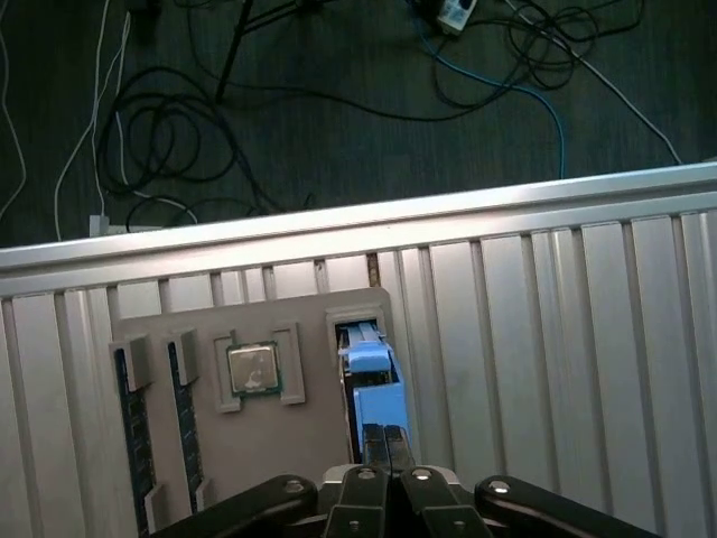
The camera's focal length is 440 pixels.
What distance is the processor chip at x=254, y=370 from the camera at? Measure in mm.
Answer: 317 millimetres.
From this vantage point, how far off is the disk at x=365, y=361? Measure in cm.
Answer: 17.4 centimetres.
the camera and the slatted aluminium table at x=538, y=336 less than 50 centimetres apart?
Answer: Yes.
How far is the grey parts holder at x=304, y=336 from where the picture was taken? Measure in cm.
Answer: 32.9 centimetres.
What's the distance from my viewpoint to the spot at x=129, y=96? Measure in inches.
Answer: 45.6 inches.
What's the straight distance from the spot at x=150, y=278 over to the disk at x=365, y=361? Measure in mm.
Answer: 231 millimetres.
